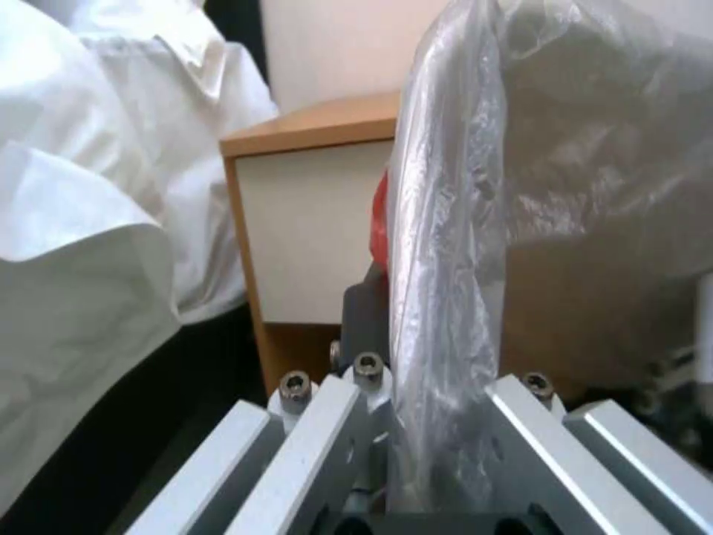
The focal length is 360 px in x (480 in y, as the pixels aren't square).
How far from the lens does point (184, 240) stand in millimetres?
408

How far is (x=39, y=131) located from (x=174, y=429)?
328 mm

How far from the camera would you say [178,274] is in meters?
0.393

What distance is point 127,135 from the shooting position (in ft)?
0.749

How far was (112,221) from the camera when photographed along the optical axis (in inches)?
7.20

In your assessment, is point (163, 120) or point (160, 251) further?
point (163, 120)

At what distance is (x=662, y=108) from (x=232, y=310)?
1.565 feet

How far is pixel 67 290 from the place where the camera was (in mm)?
226

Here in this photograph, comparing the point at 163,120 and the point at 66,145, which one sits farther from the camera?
the point at 163,120

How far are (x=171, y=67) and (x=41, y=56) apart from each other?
0.265 metres

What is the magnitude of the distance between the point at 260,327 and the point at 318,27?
0.415 m

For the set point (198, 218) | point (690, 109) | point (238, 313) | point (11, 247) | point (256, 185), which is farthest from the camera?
point (238, 313)

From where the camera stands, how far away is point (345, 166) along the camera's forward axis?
34.4cm

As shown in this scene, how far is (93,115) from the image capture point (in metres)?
0.199

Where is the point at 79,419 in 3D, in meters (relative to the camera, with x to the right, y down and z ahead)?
(-0.209, 0.083, 0.269)

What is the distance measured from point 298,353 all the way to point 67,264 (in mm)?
321

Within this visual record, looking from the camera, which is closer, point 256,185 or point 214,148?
point 256,185

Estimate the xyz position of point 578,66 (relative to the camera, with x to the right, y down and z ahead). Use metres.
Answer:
(0.066, -0.046, 0.109)

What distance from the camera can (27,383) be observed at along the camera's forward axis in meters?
0.225

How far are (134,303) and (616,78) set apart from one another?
30.5 centimetres

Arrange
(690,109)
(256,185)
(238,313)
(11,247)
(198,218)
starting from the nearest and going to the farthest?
(690,109), (11,247), (256,185), (198,218), (238,313)

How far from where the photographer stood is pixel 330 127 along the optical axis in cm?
32.4

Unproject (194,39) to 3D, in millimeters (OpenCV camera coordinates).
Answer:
(-203, -216, 445)
